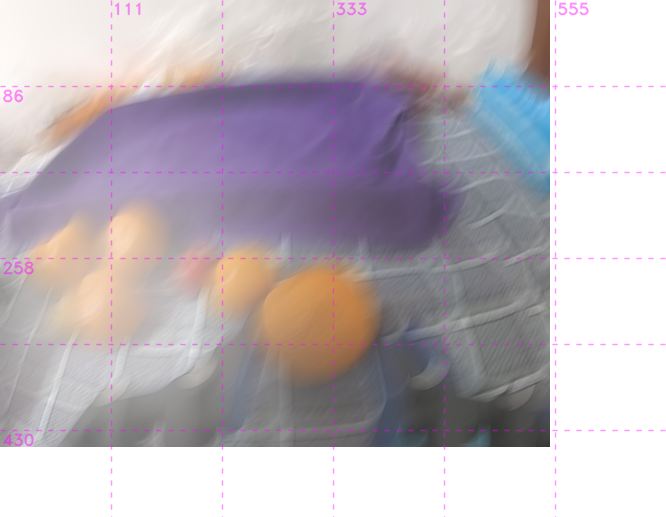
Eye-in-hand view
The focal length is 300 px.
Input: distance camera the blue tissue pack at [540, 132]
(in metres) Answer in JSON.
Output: {"answer_m": 0.164}
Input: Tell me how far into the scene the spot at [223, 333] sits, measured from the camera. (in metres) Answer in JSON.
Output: {"answer_m": 0.132}
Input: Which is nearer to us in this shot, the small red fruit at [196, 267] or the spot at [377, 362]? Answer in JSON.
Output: {"answer": "spot at [377, 362]"}
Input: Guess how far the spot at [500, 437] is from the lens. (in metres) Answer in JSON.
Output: {"answer_m": 0.041}
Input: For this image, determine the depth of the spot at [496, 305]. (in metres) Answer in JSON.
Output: {"answer_m": 0.111}
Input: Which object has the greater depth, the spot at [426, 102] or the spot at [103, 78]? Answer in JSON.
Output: {"answer": "spot at [103, 78]"}
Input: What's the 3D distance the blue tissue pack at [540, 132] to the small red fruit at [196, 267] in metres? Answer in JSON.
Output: {"answer_m": 0.279}
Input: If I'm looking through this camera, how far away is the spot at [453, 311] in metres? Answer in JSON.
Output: {"answer_m": 0.117}
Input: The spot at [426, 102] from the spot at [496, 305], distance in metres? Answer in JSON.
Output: {"answer_m": 0.257}
